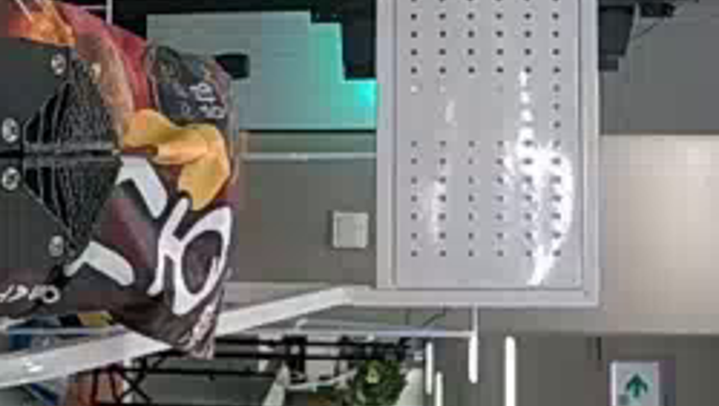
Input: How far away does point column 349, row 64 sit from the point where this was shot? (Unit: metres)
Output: 1.57
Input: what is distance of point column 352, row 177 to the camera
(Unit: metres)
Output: 2.23
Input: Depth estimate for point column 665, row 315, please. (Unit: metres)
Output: 2.21
